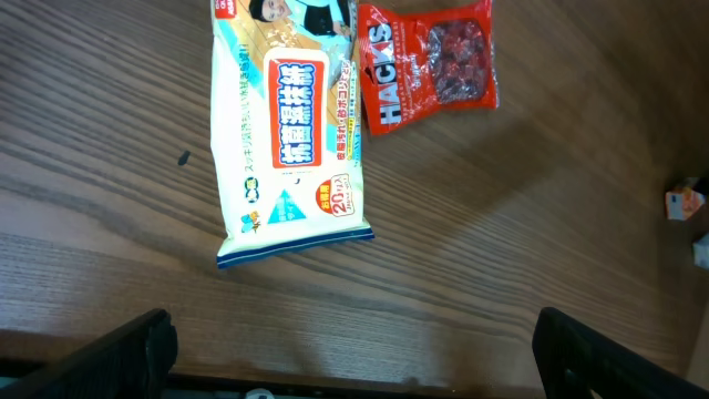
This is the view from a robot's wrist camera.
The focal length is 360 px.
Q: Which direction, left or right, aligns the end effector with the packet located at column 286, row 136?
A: Looks like left.
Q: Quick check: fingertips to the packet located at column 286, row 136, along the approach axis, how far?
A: Approximately 0.203 meters.
